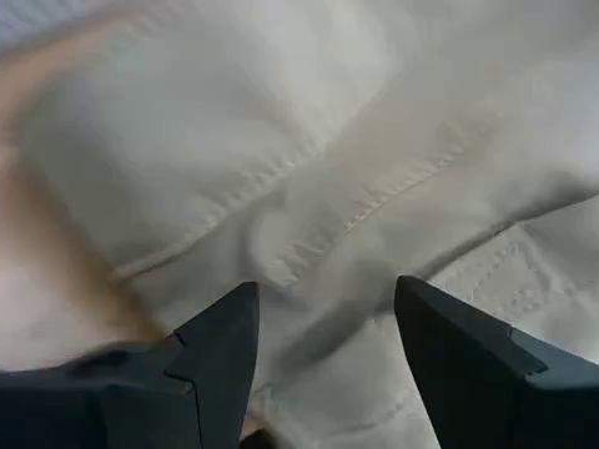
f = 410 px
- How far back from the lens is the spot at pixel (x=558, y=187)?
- approximately 0.170 meters
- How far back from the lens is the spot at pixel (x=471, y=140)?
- approximately 0.165 meters
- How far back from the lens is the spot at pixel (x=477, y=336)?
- approximately 0.073 meters
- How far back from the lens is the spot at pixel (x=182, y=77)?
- approximately 0.127 meters
